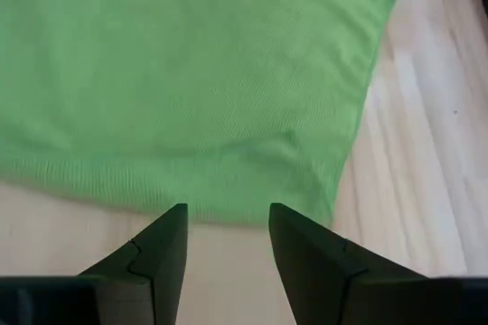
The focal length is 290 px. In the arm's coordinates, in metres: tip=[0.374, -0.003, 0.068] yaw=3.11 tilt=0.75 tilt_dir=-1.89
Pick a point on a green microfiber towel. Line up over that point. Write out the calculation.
Green microfiber towel: pixel (142, 105)
Going straight down, the gripper lands at: (189, 237)
Offset right in the picture ≈ -0.036 m
Offset up in the picture ≈ 0.085 m
Picture right, in the arm's axes = (cos(yaw), sin(yaw)) = (cos(3.11), sin(3.11)) = (-1.000, 0.032)
Picture up, in the arm's axes = (-sin(yaw), cos(yaw)) = (-0.032, -1.000)
Move = offset right × picture right + offset up × picture up = -0.036 × (-1.000, 0.032) + 0.085 × (-0.032, -1.000) = (0.033, -0.086) m
Goal = tip + move = (0.374, -0.003) + (0.033, -0.086) = (0.407, -0.089) m
Length of the move = √(0.033² + (-0.086)²) = 0.092 m
Lined up before moving (within 0.02 m)? 0.092 ≥ 0.02, so no
